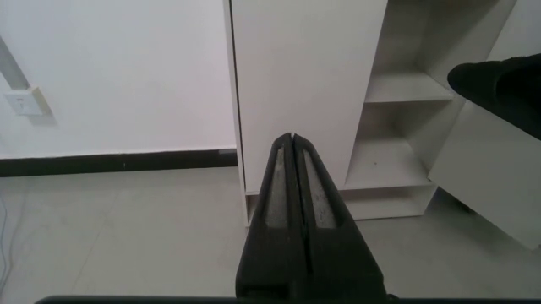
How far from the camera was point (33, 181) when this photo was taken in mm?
859

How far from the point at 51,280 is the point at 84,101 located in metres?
0.462

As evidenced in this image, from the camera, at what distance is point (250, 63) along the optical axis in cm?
46.6

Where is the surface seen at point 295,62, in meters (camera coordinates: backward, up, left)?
(-0.473, 0.162, -0.046)

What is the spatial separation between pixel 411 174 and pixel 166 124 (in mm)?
706

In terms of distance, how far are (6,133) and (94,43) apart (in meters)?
0.408

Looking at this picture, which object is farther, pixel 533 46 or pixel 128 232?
pixel 128 232

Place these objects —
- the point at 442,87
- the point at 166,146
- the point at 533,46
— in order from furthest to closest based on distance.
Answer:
the point at 166,146, the point at 442,87, the point at 533,46

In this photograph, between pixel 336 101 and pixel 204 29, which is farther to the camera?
pixel 204 29

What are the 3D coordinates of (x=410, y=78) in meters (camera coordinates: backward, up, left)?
(-0.690, 0.194, -0.360)

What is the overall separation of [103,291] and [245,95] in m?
0.544

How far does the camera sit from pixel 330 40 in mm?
456

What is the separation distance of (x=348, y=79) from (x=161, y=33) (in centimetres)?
47.5

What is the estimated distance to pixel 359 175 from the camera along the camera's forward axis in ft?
2.392

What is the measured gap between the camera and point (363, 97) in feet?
1.740

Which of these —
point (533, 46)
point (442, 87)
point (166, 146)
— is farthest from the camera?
point (166, 146)

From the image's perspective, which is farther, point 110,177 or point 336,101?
point 110,177

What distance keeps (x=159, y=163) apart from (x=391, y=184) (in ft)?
2.275

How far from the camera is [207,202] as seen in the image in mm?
811

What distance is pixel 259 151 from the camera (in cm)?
58.5

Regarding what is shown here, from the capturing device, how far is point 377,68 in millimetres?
735

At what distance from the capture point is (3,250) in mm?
702

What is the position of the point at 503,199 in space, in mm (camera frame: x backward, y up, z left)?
(-576, -95, -502)
